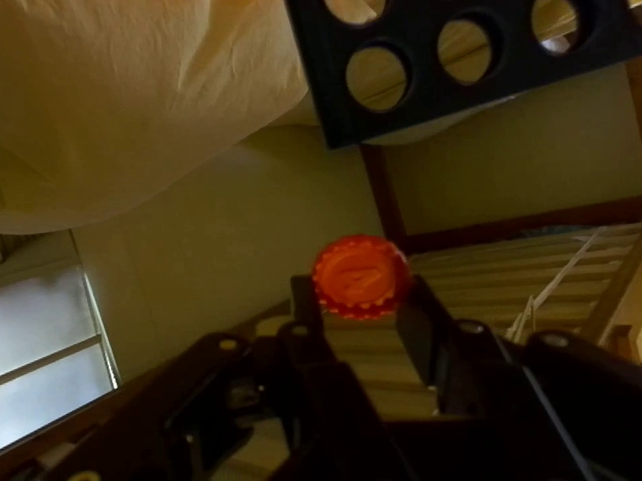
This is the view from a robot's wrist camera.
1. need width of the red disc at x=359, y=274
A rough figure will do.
Width-wise, the red disc at x=359, y=274 comes in at 3 centimetres.
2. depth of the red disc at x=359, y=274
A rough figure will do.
Along the camera's viewing axis, the red disc at x=359, y=274 is 15 centimetres out.
